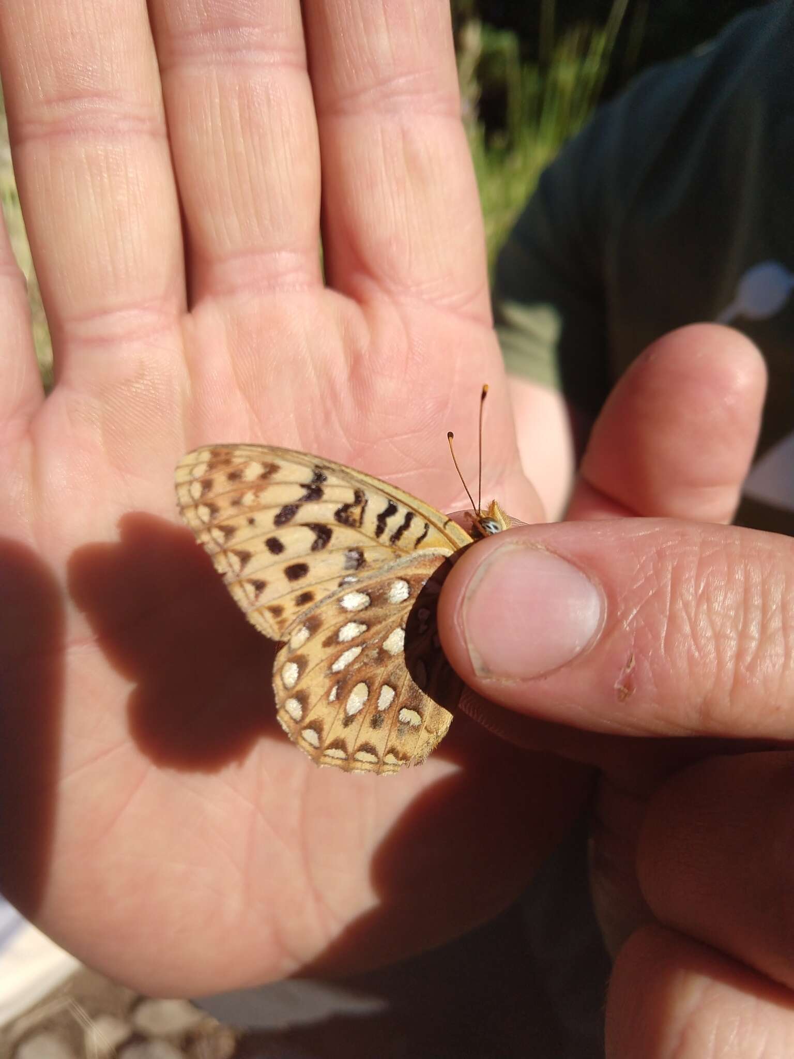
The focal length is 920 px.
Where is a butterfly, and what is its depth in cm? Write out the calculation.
Location: (335, 594)
Endpoints: (249, 445), (427, 753)
Size in the image = √((427 - 249)² + (753 - 445)²) = 356 px
Actual size ≈ 3.9 cm
Depth = focal length · actual size / size in the image = 920 · 3.9 / 356 = 10.1 cm
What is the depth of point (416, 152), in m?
0.12
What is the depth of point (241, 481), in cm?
9.8
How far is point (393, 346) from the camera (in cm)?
12.5
